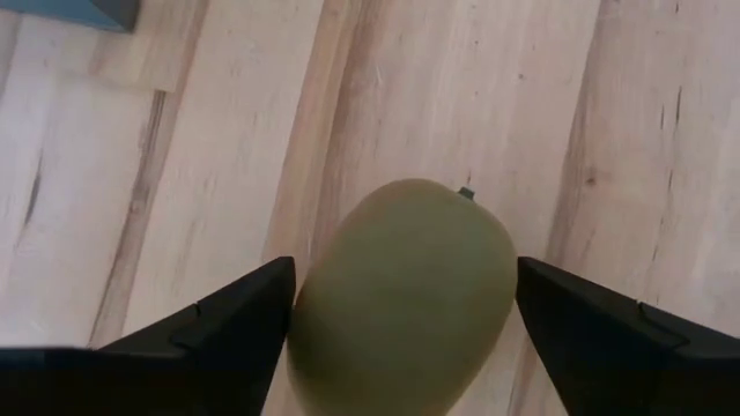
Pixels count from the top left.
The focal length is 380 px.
Depth of the spot at (80,377) from the viewer? A rough figure will do. Tell me briefly.
Roughly 4 centimetres from the viewpoint.

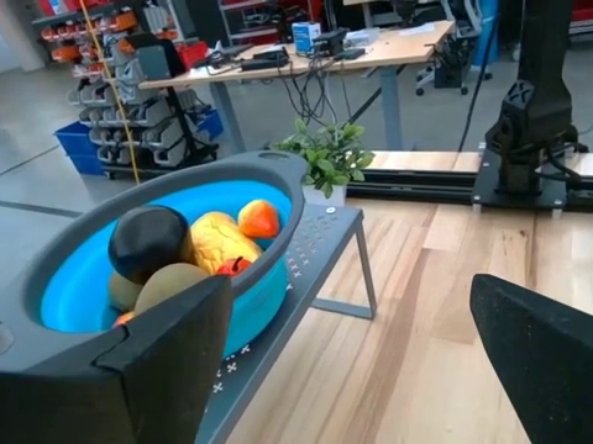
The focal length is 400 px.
Depth of the spot at (336,357) from the viewer? A rough figure will do. Tell me briefly.
Roughly 44 centimetres from the viewpoint.

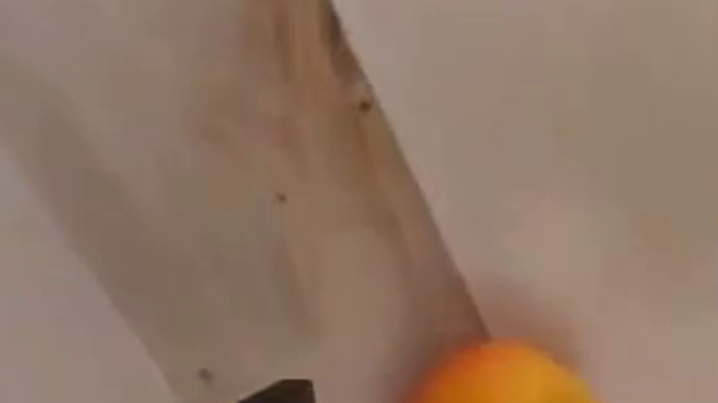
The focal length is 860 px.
Depth of the spot at (606,346) from the viewer? A rough figure will do. Tell me briefly.
Roughly 13 centimetres from the viewpoint.

